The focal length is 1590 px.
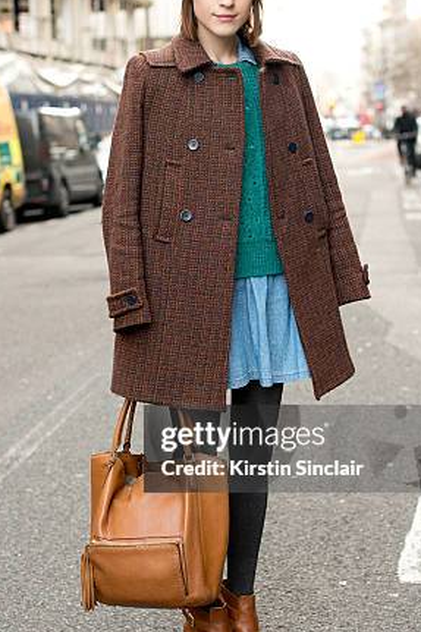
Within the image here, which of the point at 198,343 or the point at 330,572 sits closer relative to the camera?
the point at 198,343

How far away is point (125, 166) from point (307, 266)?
520 mm

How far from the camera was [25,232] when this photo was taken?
2376 cm

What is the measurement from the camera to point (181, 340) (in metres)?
3.87

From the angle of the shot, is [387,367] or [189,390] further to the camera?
[387,367]

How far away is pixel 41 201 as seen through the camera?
2666cm

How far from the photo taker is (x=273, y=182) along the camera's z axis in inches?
153

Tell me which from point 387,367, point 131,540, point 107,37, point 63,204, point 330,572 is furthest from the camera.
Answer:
point 107,37

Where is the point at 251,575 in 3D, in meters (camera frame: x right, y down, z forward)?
(0.10, 0.66, 4.02)

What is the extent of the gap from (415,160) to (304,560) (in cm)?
3316

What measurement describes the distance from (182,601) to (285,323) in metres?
0.74

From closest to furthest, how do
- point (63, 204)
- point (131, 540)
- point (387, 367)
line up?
point (131, 540) < point (387, 367) < point (63, 204)

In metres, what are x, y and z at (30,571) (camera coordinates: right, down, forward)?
(-0.58, 0.82, 5.13)

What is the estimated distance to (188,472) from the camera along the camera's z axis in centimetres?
370

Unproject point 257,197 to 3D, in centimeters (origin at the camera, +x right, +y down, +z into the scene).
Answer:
(12, -29, 391)

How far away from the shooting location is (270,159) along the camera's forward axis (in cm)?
389

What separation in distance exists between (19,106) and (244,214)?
83.8 ft

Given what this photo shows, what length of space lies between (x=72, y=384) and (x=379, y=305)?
403 cm

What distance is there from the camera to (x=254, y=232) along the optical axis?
3.90 meters

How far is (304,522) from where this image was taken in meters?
5.70

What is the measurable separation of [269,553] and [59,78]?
28.6 meters

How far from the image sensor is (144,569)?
3.66 m

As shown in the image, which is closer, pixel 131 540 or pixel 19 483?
pixel 131 540
